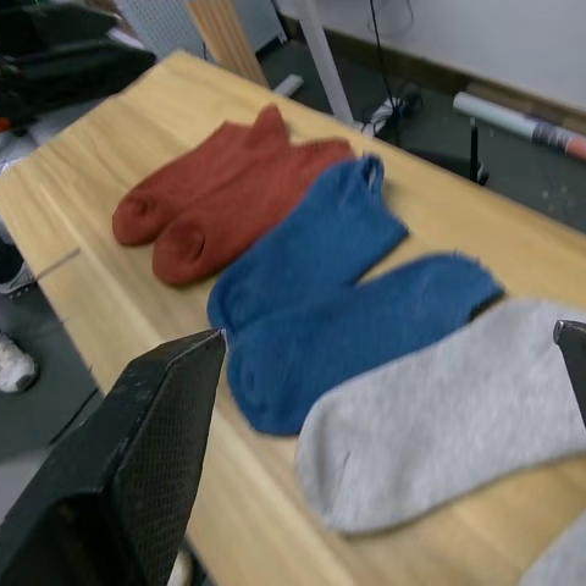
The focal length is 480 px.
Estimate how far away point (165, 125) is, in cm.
52.8
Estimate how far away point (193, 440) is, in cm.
8.3
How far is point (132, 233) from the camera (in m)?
0.42
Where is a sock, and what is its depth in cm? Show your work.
Location: (297, 353)
Endpoints: (237, 403), (462, 256)
Span in the image = sqrt((462 - 237)**2 + (403 - 256)**2) = 269 px
Actual span ~ 16.8 cm
Depth = focal length * actual span / span in the image = 480 * 16.8 / 269 = 30.0 cm
